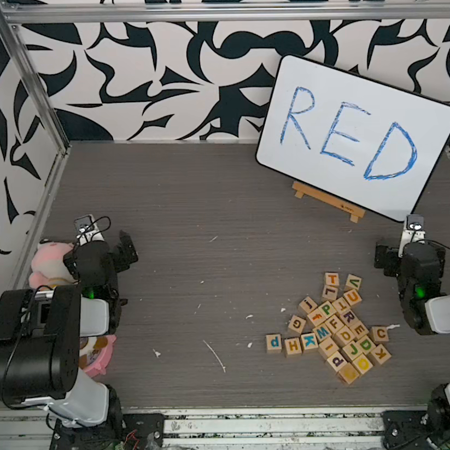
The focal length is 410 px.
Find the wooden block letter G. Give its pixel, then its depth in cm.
(296, 325), 85.9 cm
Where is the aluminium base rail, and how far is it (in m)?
(183, 435), 0.768 m
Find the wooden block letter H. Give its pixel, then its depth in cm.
(292, 345), 83.5 cm
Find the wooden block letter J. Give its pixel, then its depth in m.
(353, 350), 0.832 m
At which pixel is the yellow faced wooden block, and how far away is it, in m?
(347, 374), 0.803 m
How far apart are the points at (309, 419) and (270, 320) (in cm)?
19.9
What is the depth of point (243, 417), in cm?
78.9
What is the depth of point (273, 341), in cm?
84.1
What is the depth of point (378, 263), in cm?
92.4
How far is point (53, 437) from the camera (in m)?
0.749
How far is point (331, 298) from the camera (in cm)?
90.4
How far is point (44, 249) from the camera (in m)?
0.920
